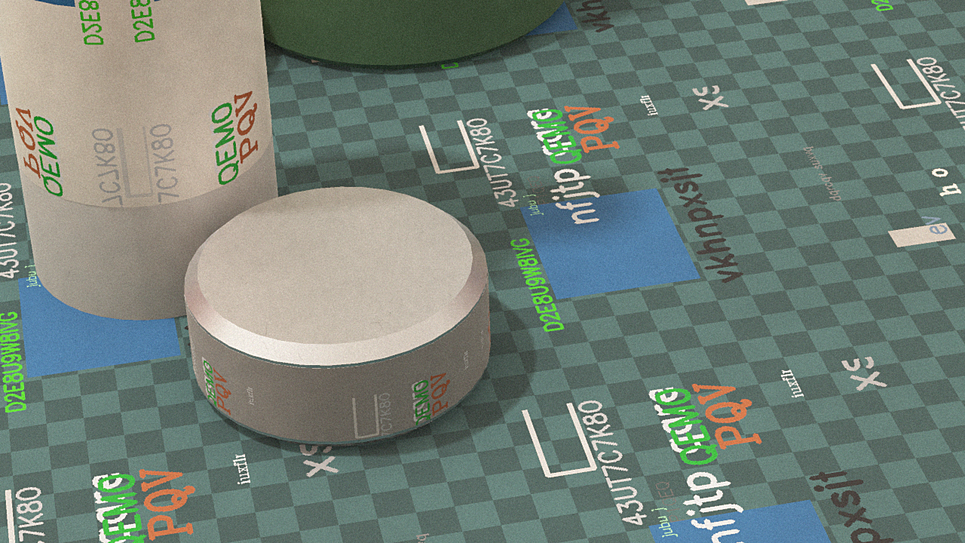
How wide is the can, so I know how far to open the claw?
A: 4.8 cm
B: 8.3 cm
C: 24.7 cm
D: 14.3 cm
Answer:
B: 8.3 cm
What's the depth of the can in this frame?
A: 121.8 cm
B: 67.2 cm
Answer:
B: 67.2 cm
